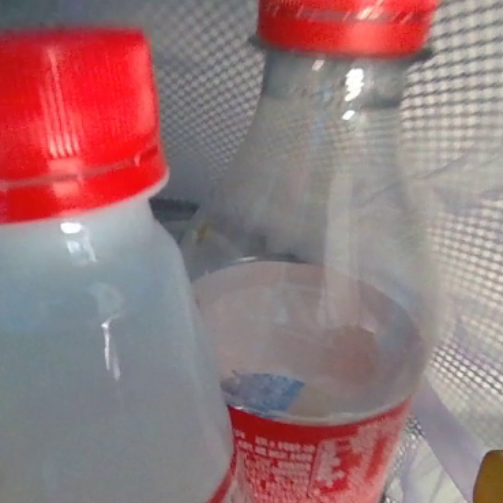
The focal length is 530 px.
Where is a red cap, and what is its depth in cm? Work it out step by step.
Location: (329, 4)
Edge pixels: (259, 6), (435, 6)
Size in the image = 435 − 259 = 176 px
True size ≈ 2.9 cm
Depth = focal length × true size / size in the image = 530 × 2.9 / 176 = 8.7 cm
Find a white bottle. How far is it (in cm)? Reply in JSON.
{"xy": [104, 491], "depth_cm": 6.7}
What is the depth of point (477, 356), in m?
0.155
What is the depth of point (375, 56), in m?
0.090
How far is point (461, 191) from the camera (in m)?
0.127
